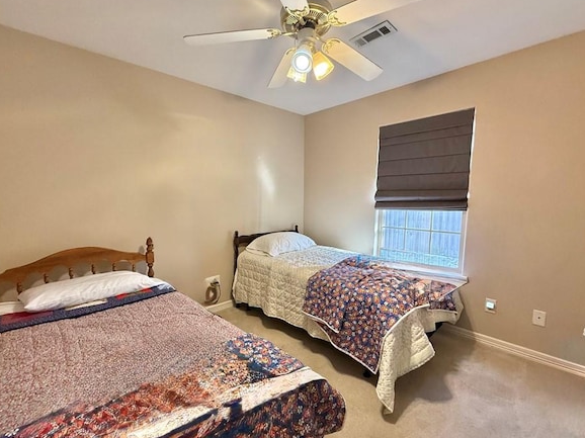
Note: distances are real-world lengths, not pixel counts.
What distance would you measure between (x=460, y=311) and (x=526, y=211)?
101 centimetres

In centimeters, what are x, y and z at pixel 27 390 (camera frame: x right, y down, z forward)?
(-99, 65, 103)

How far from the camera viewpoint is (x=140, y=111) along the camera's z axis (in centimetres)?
254

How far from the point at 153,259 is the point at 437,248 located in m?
2.81

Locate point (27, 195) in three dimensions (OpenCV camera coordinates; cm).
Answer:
(-192, -17, 205)

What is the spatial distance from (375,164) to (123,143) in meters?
2.56

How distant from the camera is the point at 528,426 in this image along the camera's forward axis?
61.8 inches

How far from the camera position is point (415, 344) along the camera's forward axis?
1825mm

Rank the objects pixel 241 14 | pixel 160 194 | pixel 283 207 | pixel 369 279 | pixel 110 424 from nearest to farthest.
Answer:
1. pixel 110 424
2. pixel 241 14
3. pixel 369 279
4. pixel 160 194
5. pixel 283 207

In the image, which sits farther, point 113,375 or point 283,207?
point 283,207

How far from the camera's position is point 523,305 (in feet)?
7.47

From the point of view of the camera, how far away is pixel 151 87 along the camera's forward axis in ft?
8.49

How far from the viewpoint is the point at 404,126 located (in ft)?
9.69

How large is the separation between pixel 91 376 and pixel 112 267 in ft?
4.92

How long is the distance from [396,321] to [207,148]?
8.04 ft

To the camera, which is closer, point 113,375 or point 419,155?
point 113,375

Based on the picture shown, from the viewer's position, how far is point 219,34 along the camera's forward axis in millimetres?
1587

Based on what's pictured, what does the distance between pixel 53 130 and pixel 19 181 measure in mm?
437

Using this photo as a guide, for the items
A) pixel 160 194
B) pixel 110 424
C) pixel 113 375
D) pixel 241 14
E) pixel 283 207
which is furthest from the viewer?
pixel 283 207

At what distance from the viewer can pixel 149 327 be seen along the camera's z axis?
4.99 ft

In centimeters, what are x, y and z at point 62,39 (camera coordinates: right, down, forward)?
(-171, -133, 212)

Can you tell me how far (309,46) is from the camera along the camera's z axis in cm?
158
